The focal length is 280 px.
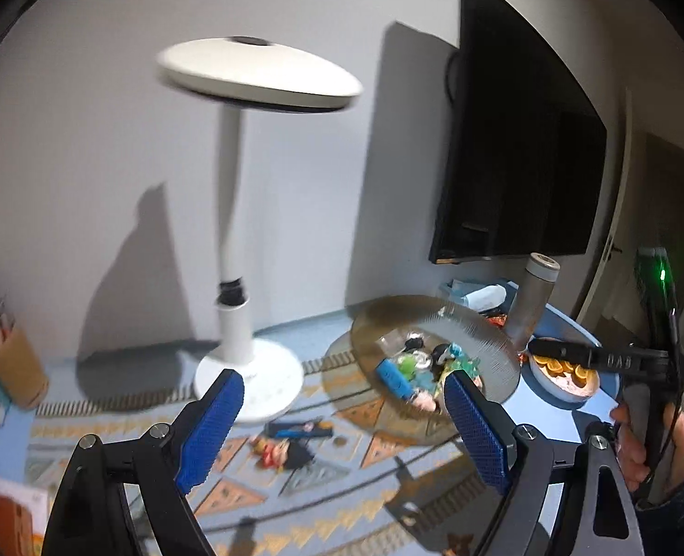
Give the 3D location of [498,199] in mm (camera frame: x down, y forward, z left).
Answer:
(-142, 435, -275)

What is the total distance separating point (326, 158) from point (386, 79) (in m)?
0.17

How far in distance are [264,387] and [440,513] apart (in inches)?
10.78

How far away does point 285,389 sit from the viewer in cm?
35.2

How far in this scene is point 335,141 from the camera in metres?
0.39

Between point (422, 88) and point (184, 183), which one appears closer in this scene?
point (184, 183)

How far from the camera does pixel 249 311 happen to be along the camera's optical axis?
0.36 meters

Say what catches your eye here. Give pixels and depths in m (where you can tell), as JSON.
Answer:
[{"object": "blue-and-black stick", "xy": [298, 431], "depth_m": 0.301}, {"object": "patterned cloth", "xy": [326, 532], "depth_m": 0.196}, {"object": "cardboard pen holder", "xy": [17, 370]}, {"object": "dark screen", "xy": [520, 148], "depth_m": 0.406}, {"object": "white desk lamp", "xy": [248, 379]}, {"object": "blue cylinder", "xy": [393, 379], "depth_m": 0.376}]

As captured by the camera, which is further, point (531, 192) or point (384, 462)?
point (531, 192)

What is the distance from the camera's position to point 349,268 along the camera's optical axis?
1.628 feet

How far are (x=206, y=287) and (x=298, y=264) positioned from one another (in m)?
0.15

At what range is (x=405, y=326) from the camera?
497mm

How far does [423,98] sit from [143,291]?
54.8 centimetres

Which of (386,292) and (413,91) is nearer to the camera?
(413,91)

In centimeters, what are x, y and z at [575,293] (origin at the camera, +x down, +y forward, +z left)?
(6.7, 133.1, -146.5)

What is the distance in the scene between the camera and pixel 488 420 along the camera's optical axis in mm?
66

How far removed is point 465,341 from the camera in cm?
48.0

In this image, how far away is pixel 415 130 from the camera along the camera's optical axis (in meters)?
0.43
